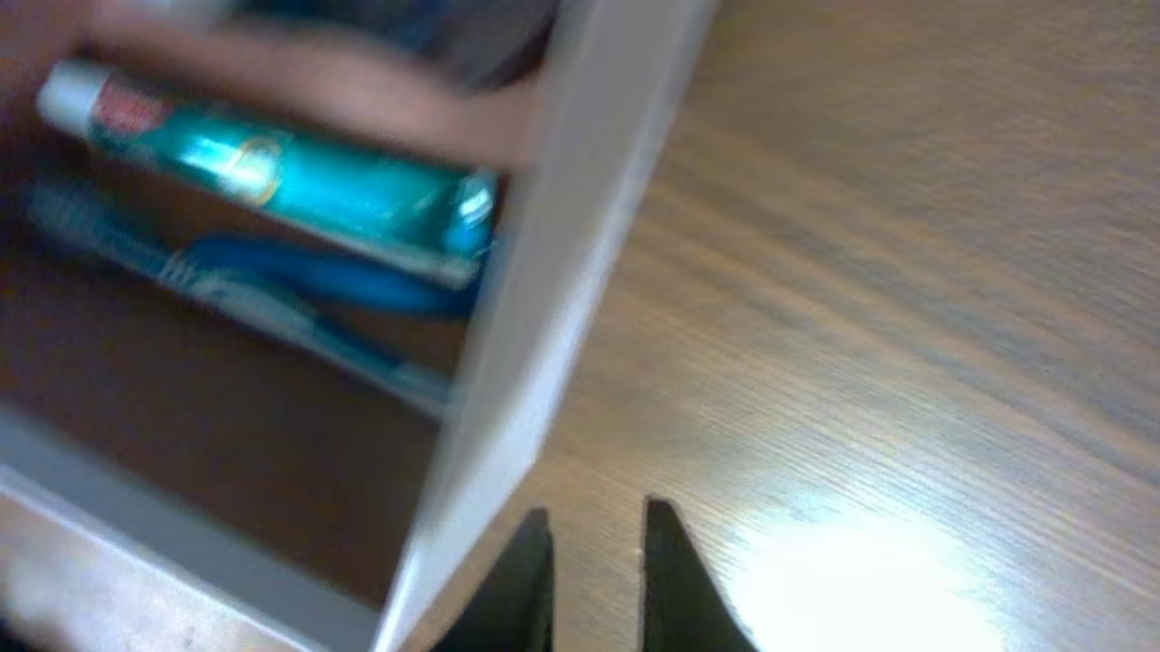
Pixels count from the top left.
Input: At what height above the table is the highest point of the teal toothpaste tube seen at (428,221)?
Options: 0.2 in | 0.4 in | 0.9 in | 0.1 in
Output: 0.9 in
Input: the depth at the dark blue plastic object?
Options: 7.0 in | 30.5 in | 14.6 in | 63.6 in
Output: 7.0 in
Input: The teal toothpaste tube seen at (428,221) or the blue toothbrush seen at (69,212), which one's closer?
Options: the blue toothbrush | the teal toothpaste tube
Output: the teal toothpaste tube
